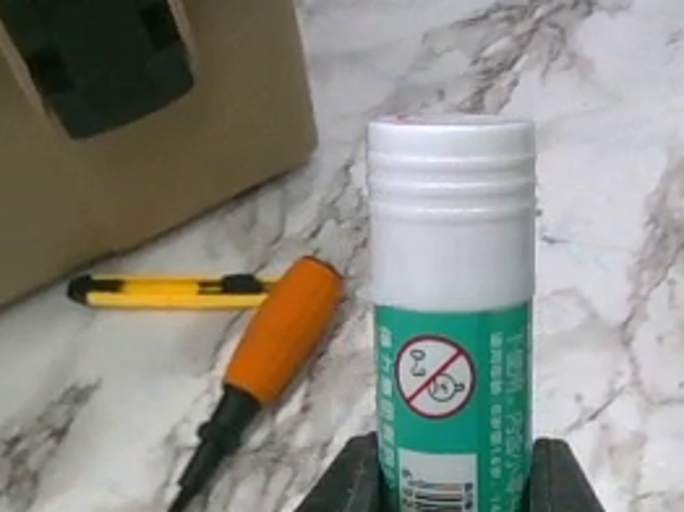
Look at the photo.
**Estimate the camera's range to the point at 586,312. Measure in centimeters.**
42

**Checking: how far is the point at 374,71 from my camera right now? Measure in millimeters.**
534

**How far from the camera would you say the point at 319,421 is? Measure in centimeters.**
41

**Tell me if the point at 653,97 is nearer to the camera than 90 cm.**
yes

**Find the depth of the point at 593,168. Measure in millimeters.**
472

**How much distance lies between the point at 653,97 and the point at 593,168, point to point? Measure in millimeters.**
56

